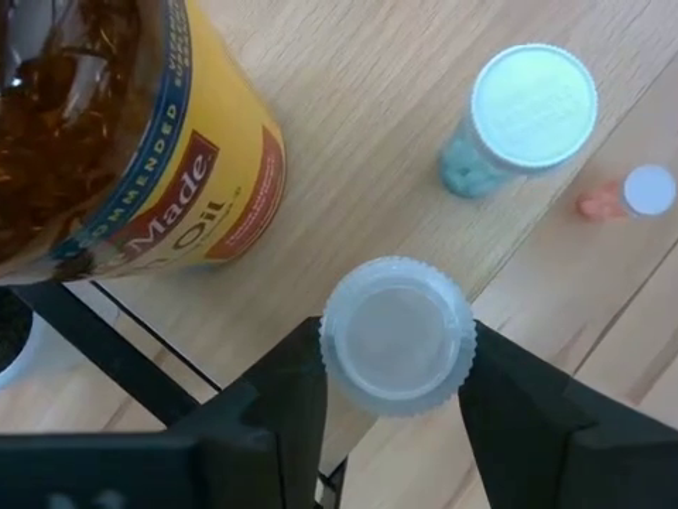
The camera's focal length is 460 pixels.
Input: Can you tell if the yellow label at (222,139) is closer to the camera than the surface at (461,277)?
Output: yes
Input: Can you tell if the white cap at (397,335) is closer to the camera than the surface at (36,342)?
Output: yes
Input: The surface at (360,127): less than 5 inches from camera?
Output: no
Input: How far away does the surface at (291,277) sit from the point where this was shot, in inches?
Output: Close to 6.2 inches.
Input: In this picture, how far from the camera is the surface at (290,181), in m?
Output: About 0.157 metres from the camera.
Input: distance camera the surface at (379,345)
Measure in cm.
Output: It's roughly 8.6 centimetres from the lens.
